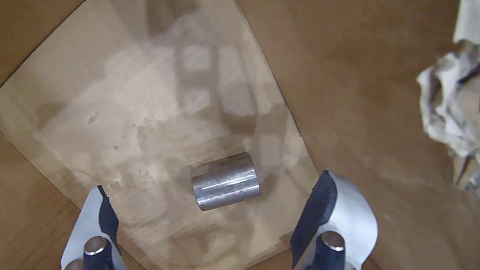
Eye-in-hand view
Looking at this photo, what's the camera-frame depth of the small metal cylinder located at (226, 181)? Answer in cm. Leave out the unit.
18.4
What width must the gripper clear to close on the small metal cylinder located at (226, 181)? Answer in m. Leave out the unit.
0.057
